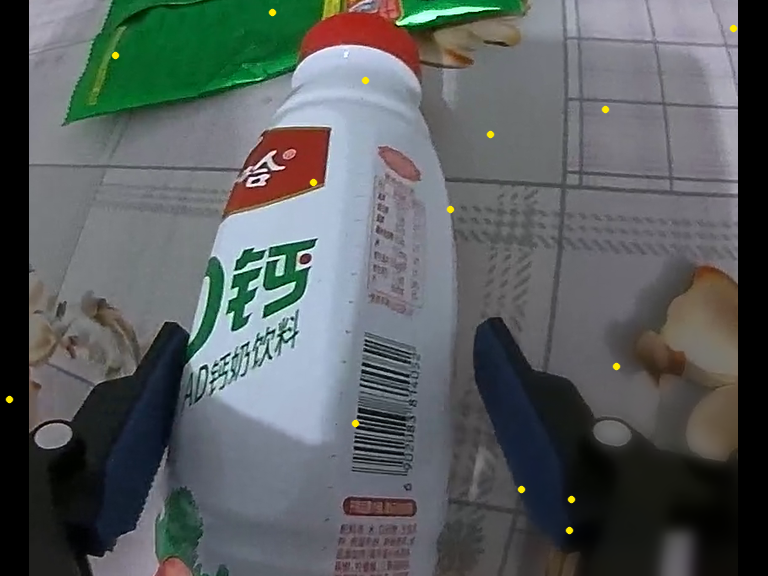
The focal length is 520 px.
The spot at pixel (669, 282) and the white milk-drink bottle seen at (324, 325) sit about 10 centimetres from each other.
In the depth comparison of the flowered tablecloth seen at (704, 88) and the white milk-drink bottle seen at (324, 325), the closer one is the white milk-drink bottle.
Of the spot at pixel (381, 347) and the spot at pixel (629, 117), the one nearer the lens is the spot at pixel (381, 347).
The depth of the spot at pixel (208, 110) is 21 centimetres.
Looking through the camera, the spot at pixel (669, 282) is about 13 centimetres away.
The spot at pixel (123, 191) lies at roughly 21 centimetres from the camera.
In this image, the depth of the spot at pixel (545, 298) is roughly 14 centimetres.
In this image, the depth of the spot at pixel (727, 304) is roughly 13 centimetres.
